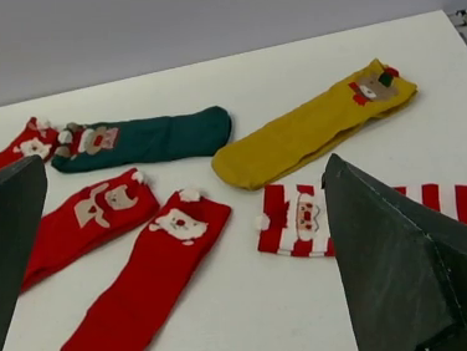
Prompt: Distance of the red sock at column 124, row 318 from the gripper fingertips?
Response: 0.410 meters

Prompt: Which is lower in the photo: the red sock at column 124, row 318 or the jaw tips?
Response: the red sock at column 124, row 318

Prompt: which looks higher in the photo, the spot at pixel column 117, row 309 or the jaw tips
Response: the jaw tips

